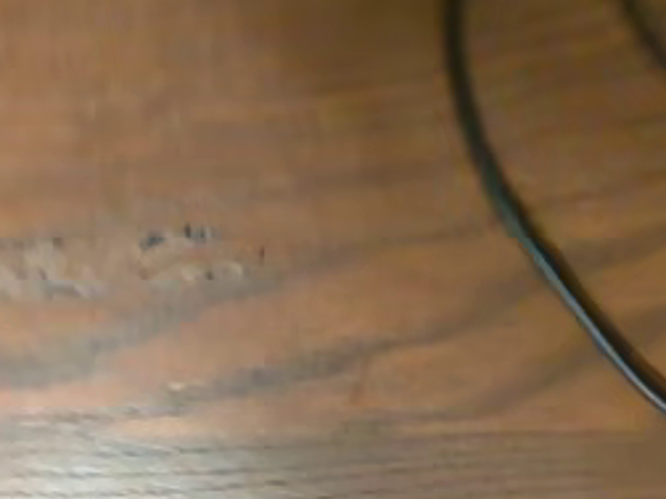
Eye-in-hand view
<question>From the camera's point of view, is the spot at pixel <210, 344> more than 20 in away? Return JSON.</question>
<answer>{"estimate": false}</answer>
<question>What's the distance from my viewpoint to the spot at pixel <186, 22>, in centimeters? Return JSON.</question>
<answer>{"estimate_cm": 22.8}</answer>
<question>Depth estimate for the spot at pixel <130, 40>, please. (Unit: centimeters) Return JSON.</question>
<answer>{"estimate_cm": 22.9}</answer>
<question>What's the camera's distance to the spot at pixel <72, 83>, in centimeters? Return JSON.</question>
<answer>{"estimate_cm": 22.9}</answer>
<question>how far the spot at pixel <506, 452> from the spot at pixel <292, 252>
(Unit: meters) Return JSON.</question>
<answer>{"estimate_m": 0.076}</answer>
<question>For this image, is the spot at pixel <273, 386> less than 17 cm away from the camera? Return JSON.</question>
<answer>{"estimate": false}</answer>
